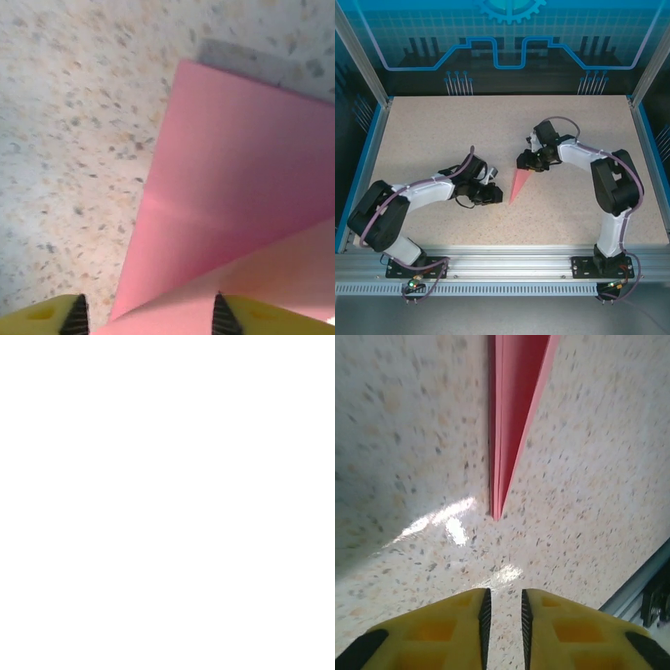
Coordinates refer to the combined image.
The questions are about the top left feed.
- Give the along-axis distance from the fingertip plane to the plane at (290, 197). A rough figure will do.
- I'd say 2 centimetres.
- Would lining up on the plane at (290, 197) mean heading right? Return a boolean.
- True
